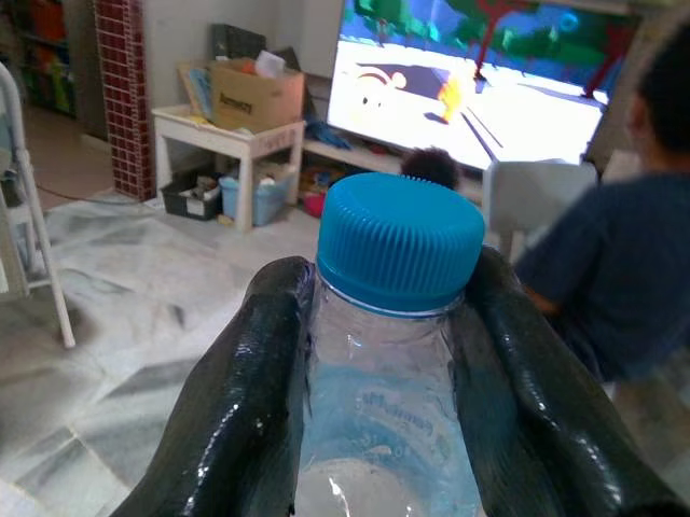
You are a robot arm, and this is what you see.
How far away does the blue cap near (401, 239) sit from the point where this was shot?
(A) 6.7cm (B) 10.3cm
A
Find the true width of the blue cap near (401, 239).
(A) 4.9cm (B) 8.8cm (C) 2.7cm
C
